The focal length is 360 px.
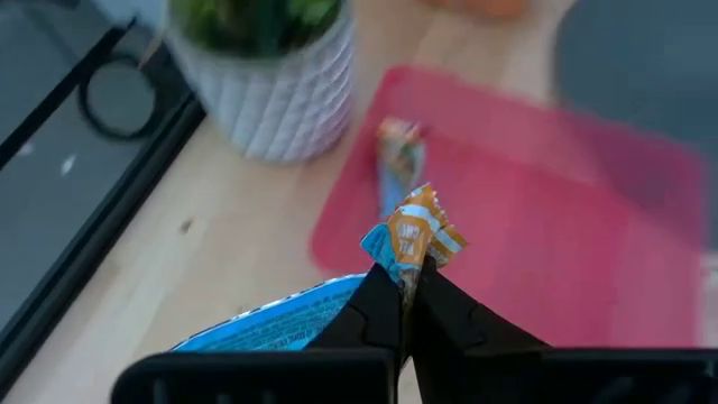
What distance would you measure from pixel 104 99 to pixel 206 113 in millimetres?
1197

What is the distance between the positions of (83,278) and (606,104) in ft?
1.666

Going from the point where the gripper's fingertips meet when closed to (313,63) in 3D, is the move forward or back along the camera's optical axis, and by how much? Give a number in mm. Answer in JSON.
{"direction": "forward", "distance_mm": 122}

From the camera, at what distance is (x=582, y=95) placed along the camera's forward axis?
0.375 meters

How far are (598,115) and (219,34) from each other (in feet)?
1.175

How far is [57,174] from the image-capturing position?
1196 mm

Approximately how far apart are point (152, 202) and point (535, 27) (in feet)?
1.458

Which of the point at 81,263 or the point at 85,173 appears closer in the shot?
the point at 81,263

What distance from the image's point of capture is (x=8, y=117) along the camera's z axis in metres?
1.248

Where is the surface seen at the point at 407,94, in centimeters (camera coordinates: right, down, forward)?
(4.1, -9.9, 32.3)

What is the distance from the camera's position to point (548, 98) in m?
0.375

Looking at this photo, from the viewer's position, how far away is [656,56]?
392mm

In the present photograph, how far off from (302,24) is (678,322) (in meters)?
0.319

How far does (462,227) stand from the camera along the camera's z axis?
0.316 meters

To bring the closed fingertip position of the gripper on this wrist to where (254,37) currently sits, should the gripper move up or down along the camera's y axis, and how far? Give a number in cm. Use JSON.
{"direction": "up", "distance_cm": 12.0}

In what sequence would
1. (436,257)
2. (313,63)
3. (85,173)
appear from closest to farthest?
1. (436,257)
2. (313,63)
3. (85,173)

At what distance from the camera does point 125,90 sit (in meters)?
1.252

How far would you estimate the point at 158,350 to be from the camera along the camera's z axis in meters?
0.273

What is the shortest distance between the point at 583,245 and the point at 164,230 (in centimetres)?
36.1

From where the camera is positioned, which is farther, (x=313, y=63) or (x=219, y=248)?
(x=219, y=248)

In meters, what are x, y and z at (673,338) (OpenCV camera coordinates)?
(0.213, 0.091, 0.246)

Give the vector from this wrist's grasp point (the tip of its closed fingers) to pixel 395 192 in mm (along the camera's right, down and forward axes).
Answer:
(19, -31, 204)

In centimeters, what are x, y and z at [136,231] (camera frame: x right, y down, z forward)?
(-19.3, 2.2, 30.7)

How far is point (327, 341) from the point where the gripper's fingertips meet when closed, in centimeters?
5.2

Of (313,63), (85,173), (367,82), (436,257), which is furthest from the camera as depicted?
(85,173)

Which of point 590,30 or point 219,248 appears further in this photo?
point 590,30

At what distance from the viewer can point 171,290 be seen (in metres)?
0.289
